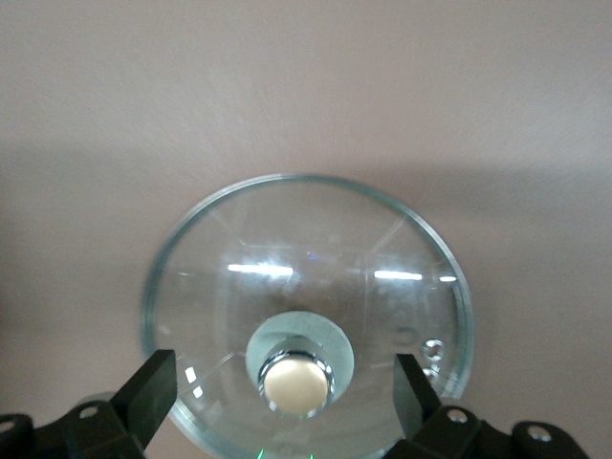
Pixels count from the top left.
The lid at x=307, y=240: still ahead of the fingertips after they advance 20 cm in the direction they face?
Options: Yes | No
No
sideways move needed to align with the lid at x=307, y=240? No need to be exact.
right by 1 cm
